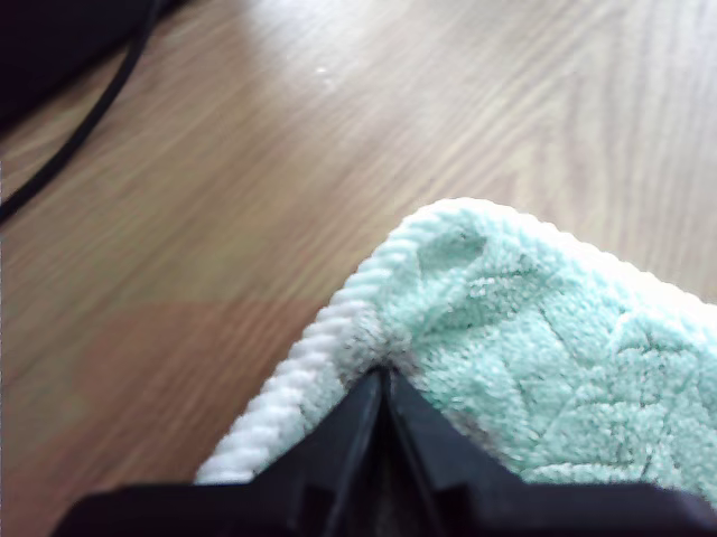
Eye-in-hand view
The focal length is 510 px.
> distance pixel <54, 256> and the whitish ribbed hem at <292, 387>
9.3cm
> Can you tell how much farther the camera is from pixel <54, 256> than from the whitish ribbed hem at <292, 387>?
3.8cm
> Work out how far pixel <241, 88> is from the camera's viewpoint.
18.8cm
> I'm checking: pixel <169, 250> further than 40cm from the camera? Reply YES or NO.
NO
